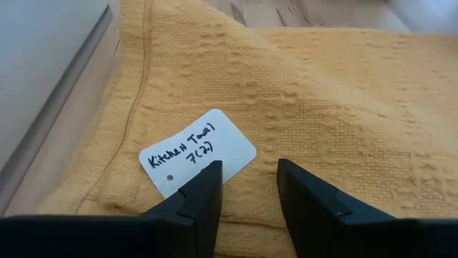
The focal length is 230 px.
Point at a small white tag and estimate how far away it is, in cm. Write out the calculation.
Pixel: (198, 152)
Opposite edges: (154, 183), (240, 132)
Size in pixels = sqrt((240 - 154)^2 + (183 - 132)^2) = 100 px
Physical size ≈ 4.9 cm
Depth = focal length * physical size / size in pixels = 230 * 4.9 / 100 = 11.3 cm
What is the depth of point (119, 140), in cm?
11.8
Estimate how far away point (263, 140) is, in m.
0.120
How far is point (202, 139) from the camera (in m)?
0.120
